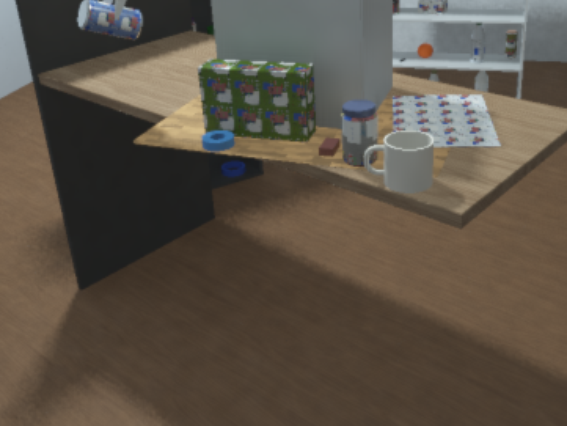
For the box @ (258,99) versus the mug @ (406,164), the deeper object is the box.
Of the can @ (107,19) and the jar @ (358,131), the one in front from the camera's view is the jar.
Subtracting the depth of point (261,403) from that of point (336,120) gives -0.3 m.
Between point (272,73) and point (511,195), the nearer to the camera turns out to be point (272,73).
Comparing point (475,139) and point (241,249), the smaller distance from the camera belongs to point (475,139).
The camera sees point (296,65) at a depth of 1.4 m.
